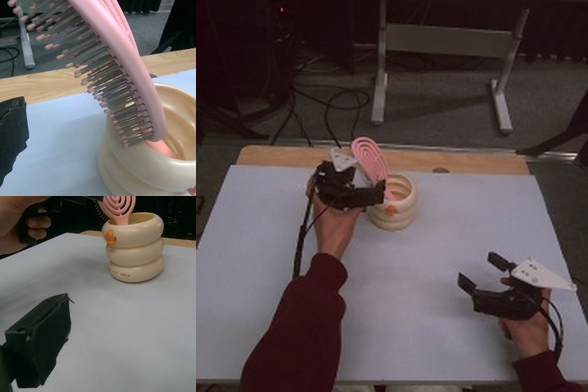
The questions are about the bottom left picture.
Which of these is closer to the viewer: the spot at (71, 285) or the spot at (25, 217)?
Closer: the spot at (25, 217)

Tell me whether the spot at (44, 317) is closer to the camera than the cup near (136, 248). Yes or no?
yes

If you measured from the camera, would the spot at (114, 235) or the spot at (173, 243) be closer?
The nearer one is the spot at (114, 235).

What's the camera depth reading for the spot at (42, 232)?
Somewhere near 300 mm.

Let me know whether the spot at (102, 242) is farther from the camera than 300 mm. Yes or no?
yes

